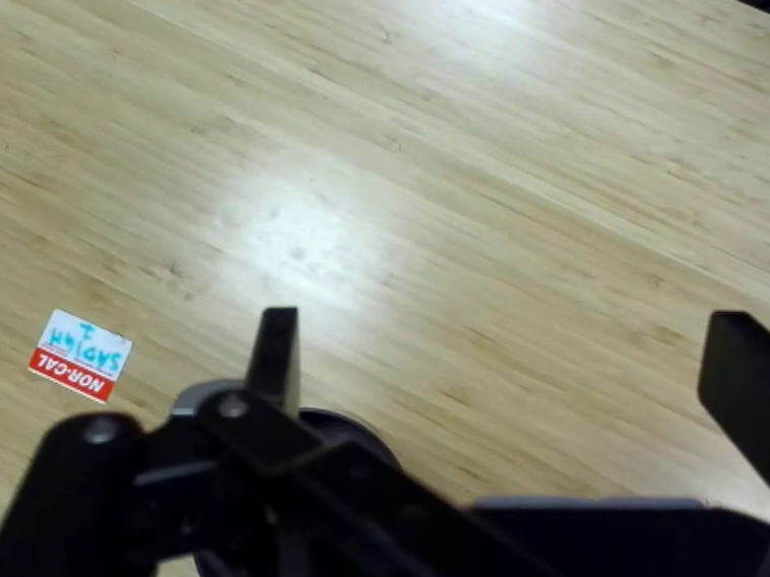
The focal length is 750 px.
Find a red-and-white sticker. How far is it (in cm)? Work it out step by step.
Position in the image: (78, 357)
Opposite edges: (40, 338), (119, 373)
Size in the image = √((119 − 40)² + (373 − 338)²) = 86 px
Physical size ≈ 5.0 cm
Depth = focal length × physical size / size in the image = 750 × 5.0 / 86 = 43.6 cm
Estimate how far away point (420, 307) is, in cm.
41.0
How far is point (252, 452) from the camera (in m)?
0.103
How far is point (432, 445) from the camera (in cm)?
39.6
